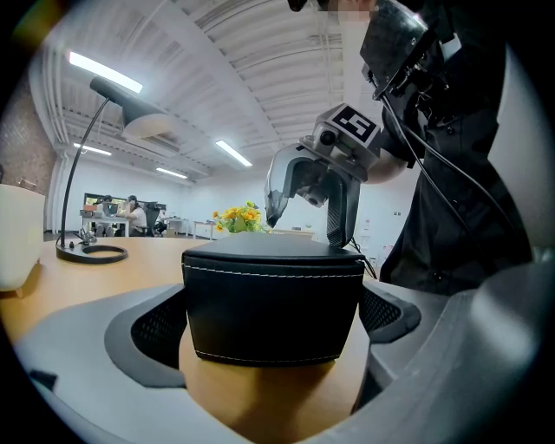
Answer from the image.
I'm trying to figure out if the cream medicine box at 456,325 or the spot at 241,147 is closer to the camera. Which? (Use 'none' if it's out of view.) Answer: none
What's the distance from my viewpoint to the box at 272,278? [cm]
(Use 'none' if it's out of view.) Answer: 8 centimetres.
